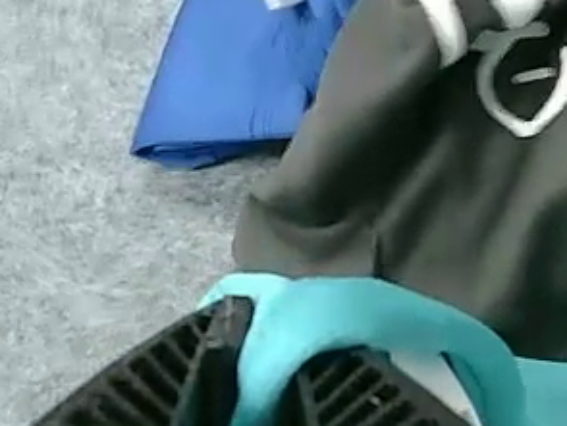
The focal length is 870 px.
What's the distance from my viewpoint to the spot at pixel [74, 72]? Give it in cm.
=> 32.0 cm
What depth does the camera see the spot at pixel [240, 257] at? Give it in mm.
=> 244 mm
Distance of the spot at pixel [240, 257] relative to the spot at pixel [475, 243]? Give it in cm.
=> 6.6 cm
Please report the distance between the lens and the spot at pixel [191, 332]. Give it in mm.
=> 124 mm
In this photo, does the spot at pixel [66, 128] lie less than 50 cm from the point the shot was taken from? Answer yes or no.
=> yes
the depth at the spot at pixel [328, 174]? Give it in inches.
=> 8.6 in
